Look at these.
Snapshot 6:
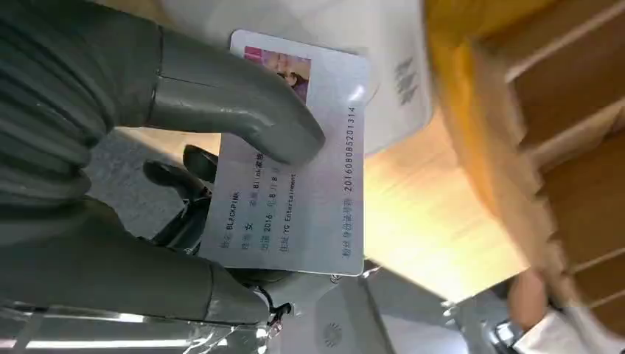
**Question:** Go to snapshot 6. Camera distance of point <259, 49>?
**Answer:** 0.136 metres

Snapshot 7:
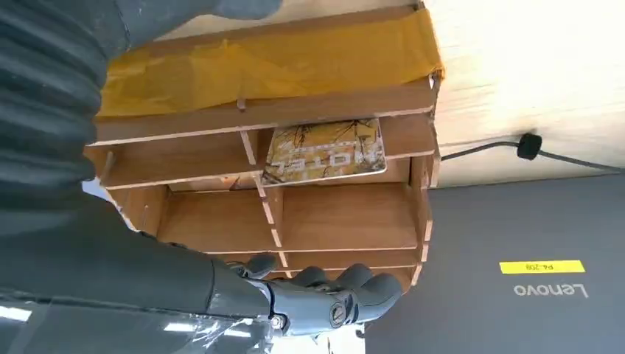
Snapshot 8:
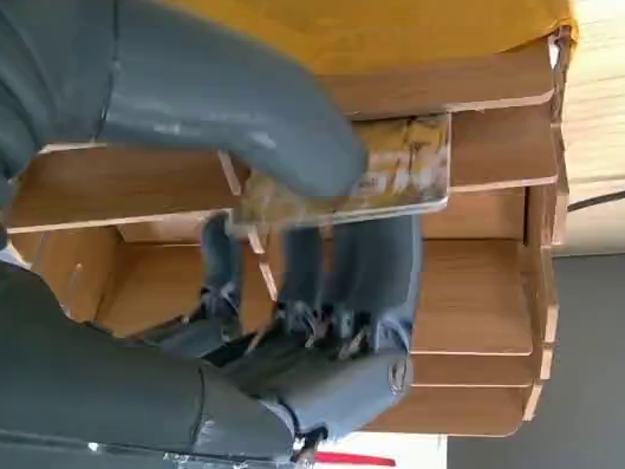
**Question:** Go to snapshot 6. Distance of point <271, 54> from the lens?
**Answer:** 0.137 metres

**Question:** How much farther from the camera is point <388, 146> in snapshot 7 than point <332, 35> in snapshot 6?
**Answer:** 0.029 metres

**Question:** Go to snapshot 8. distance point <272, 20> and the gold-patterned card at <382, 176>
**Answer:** 0.084 metres

